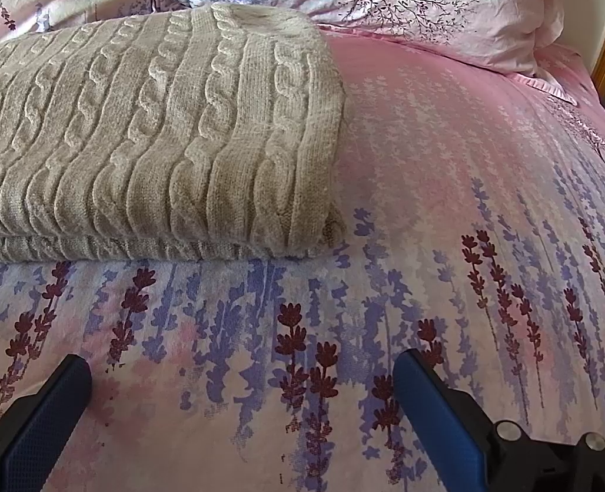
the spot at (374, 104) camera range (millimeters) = 224
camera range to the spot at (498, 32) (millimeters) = 265
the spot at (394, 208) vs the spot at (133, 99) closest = spot at (133, 99)
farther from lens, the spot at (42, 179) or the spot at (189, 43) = spot at (189, 43)
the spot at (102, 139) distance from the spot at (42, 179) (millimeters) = 29
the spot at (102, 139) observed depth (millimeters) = 116
